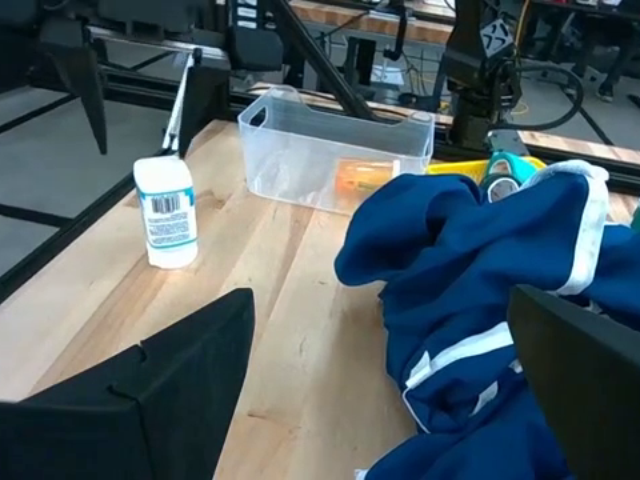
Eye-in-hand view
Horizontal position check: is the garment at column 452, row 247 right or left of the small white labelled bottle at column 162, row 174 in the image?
right
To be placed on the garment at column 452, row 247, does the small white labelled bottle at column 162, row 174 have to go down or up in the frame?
down
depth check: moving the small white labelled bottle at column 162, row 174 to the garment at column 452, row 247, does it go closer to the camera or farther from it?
closer
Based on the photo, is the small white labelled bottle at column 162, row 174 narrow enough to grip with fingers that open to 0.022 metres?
no
